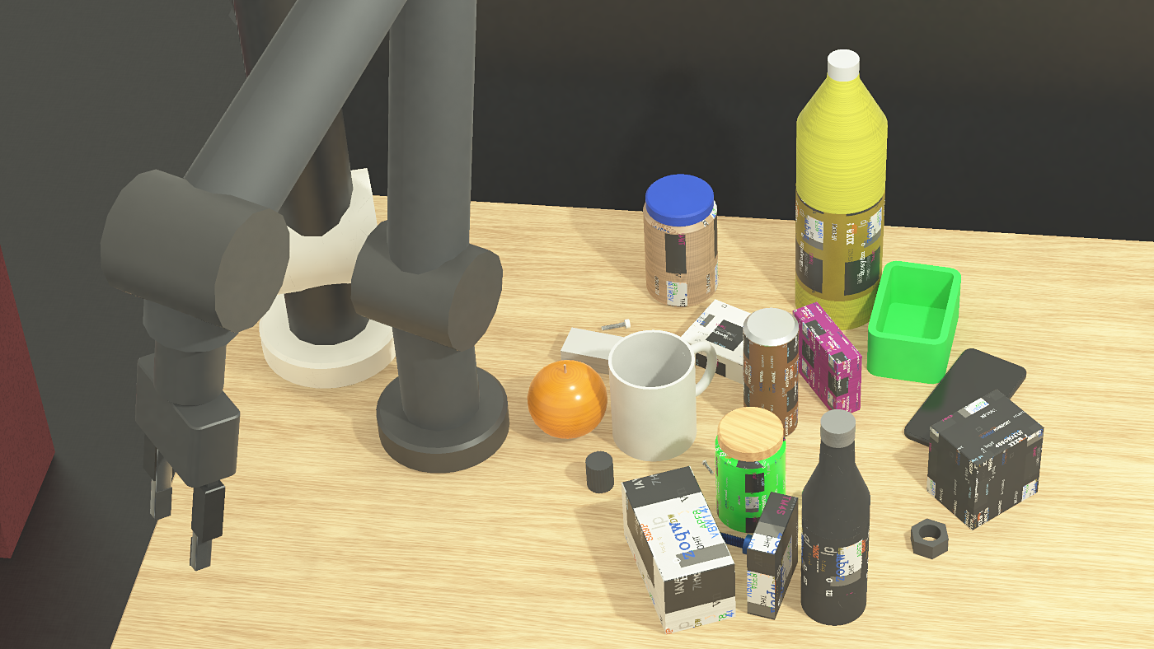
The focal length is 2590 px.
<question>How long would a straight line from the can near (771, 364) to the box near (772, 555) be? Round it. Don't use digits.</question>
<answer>Twenty-three centimetres</answer>
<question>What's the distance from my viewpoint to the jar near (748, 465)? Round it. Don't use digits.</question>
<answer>Two hundred thirty-seven centimetres</answer>
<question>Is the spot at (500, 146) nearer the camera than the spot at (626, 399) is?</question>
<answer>No</answer>
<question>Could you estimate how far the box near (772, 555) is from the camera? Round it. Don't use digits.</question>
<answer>Two hundred thirty centimetres</answer>
